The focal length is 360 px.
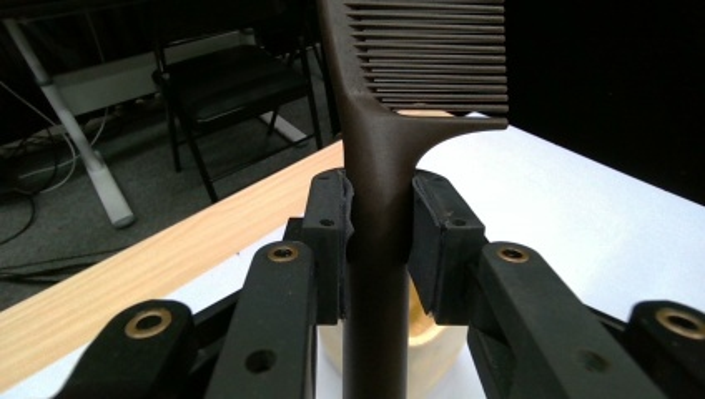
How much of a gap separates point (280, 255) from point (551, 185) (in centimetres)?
42.3

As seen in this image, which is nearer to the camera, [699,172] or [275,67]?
[699,172]

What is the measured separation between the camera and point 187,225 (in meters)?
0.395

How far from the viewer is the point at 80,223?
1273 mm

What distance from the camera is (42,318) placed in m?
0.312

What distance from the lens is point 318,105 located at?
1.823 metres

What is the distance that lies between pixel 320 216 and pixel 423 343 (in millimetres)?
113

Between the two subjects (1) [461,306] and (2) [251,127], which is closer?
(1) [461,306]

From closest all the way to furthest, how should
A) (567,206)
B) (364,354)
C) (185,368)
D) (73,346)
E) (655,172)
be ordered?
(185,368) < (364,354) < (73,346) < (567,206) < (655,172)

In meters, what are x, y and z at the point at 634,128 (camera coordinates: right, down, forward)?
(0.715, -0.180, 0.908)

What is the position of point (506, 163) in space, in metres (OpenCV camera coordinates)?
(0.191, -0.045, 0.447)

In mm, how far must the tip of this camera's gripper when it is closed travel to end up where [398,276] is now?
19

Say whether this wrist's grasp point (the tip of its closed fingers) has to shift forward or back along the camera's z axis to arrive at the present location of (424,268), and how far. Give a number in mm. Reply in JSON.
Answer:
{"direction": "back", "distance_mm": 24}

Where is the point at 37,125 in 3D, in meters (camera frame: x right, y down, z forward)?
(-1.265, -0.299, 1.436)

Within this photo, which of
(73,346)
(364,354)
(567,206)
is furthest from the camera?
(567,206)

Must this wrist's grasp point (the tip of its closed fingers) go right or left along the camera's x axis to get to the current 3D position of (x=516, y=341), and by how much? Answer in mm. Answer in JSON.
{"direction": "right", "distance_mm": 17}

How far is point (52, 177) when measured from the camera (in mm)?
1462

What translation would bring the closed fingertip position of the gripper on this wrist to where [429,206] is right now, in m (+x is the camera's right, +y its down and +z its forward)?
(0.009, -0.006, -0.026)

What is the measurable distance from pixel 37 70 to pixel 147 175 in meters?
0.480

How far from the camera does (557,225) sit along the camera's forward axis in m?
0.370

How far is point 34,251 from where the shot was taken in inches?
46.45

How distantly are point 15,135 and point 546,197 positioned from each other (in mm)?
1856

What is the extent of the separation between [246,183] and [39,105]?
2.853ft

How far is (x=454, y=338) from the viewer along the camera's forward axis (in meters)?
0.203

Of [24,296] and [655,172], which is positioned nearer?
[655,172]

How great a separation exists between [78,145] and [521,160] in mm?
1524

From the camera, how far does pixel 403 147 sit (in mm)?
99
